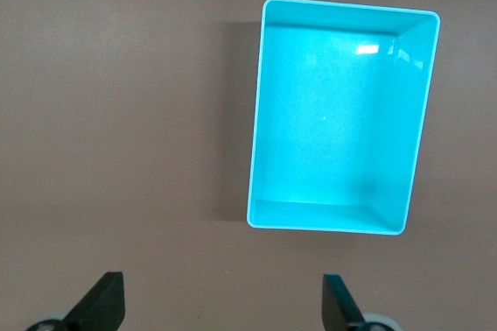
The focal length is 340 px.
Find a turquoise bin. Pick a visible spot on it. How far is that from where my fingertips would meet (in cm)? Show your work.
Where the fingertips would meet: pixel (226, 282), depth ≈ 16.4 cm
Turquoise bin: pixel (345, 69), depth ≈ 56.1 cm
Forward = object depth - fingertip depth = 56.1 - 16.4 = 39.7 cm
Right of the fingertips ≈ 17.1 cm
Down from the fingertips ≈ -20.8 cm
Distance = √(forward² + right² + down²) = √(39.7² + 17.1² + (-20.8)²) = 48.0 cm
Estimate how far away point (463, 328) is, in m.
0.67
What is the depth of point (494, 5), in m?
0.55
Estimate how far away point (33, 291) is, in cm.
62.2
